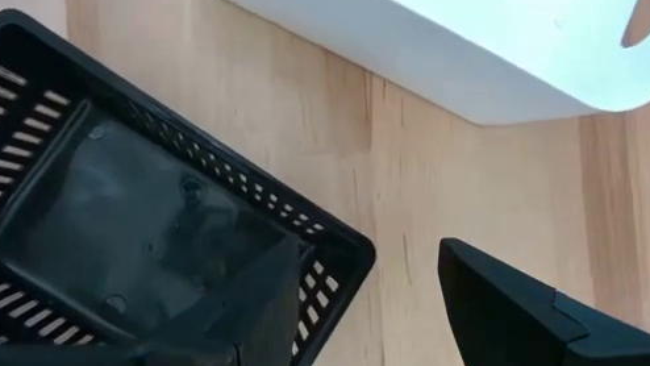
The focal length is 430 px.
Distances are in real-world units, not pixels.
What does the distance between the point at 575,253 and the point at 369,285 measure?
109 mm

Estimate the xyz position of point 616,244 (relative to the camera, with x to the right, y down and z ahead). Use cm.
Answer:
(15.2, 3.2, 21.9)

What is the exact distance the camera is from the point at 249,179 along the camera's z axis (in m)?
0.159

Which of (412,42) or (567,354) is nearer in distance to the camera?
(567,354)

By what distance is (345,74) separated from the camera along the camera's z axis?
0.691ft

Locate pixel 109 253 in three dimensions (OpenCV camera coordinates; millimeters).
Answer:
(-97, 32, 197)

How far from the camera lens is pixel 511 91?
154 mm

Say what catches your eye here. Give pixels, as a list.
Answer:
- white basket (470, 20)

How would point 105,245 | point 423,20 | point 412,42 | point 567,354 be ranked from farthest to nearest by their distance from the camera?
point 105,245 > point 412,42 > point 423,20 > point 567,354

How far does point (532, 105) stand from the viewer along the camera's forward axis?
159mm

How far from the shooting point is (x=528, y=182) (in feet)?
0.709

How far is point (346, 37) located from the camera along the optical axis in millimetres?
180

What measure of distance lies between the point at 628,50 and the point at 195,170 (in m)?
0.181

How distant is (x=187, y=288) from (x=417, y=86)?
0.463ft

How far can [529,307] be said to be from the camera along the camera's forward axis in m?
0.068

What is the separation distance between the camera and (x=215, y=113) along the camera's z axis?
205 millimetres

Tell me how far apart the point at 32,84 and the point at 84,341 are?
0.354 ft

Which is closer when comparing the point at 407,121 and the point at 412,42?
the point at 412,42
